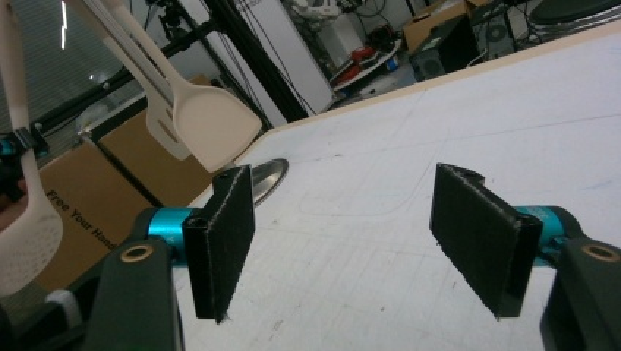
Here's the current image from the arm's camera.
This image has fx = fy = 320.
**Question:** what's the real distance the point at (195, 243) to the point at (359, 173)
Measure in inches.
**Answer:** Just about 11.1in.

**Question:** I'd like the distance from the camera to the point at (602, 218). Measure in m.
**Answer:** 0.161m from the camera.

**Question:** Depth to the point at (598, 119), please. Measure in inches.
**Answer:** The point at (598, 119) sits about 8.4in away.

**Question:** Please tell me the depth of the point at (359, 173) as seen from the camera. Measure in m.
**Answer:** Close to 0.340m.

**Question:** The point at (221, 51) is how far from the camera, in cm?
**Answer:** About 172.7cm from the camera.

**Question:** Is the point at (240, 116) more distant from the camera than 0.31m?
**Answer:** yep

